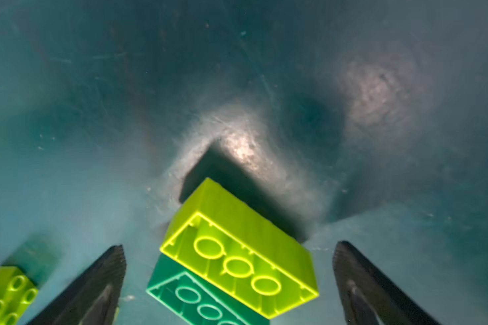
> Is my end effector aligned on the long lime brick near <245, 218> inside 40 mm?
yes
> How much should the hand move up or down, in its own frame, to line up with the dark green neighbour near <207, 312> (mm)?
49 down
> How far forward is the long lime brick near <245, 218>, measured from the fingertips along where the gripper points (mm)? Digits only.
9
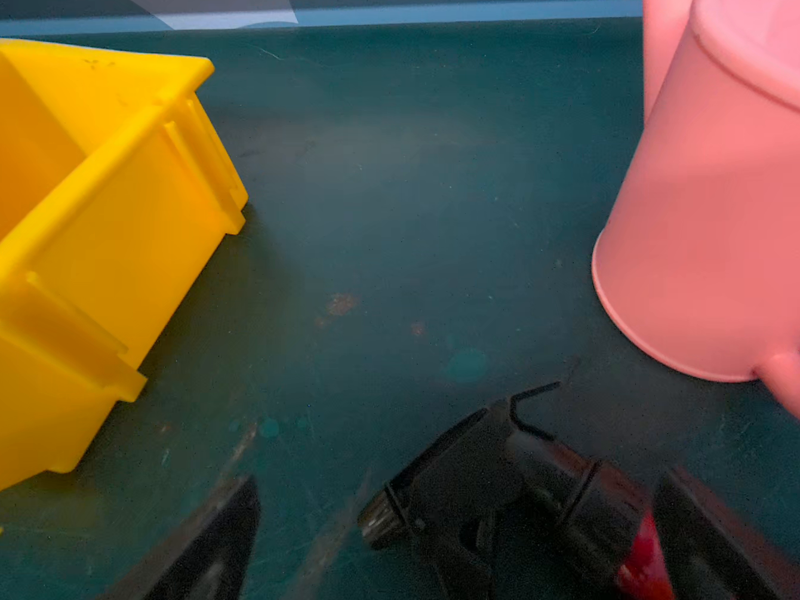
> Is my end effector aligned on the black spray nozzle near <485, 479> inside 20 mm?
no
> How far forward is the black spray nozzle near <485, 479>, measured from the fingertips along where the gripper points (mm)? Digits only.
27
